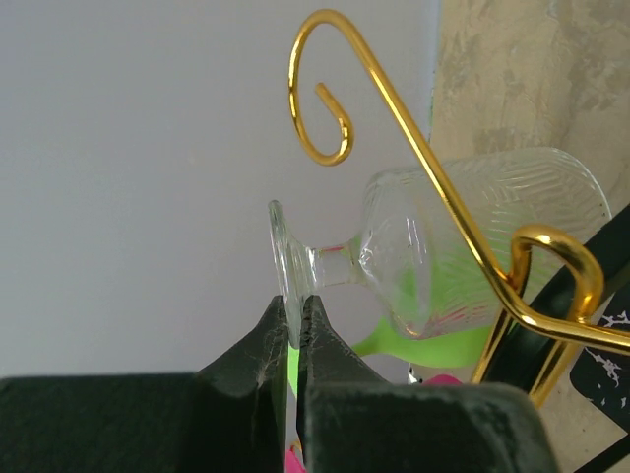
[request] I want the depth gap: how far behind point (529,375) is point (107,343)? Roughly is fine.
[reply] About 360 mm further away.
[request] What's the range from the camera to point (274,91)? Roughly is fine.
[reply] Approximately 426 mm.
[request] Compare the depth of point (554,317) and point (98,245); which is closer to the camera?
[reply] It's point (554,317).
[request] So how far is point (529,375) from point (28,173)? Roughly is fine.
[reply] About 437 mm.
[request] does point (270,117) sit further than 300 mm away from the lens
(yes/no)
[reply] Yes.
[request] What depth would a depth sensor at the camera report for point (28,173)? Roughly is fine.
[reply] It's 363 mm away.
